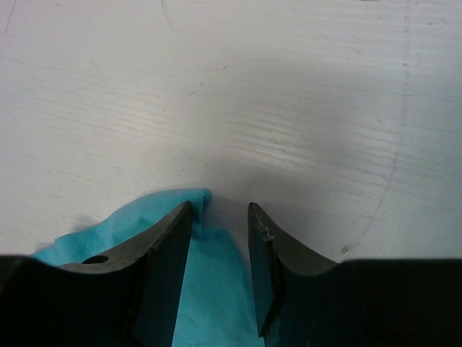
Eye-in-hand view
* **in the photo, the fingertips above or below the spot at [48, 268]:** above
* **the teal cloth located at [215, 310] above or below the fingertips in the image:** below
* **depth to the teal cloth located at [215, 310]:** 161 mm
